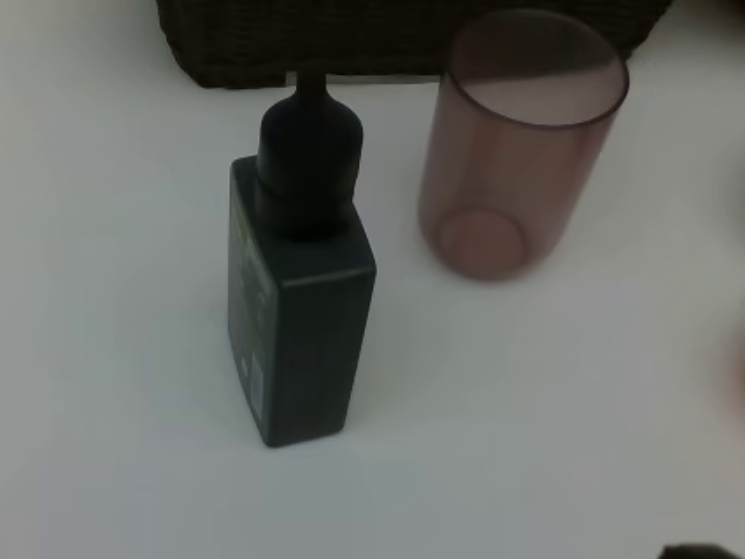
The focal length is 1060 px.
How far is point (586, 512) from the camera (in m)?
0.403
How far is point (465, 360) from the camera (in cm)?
44.2
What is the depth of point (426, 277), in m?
0.468
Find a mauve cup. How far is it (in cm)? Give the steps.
Location: (533, 88)
Edge pixels: (448, 265), (563, 16)
Apparent size = √((563 − 448)² + (265 − 16)²) = 274 px
True size ≈ 11.1 cm
Depth = focal length × true size / apparent size = 1060 × 11.1 / 274 = 42.9 cm
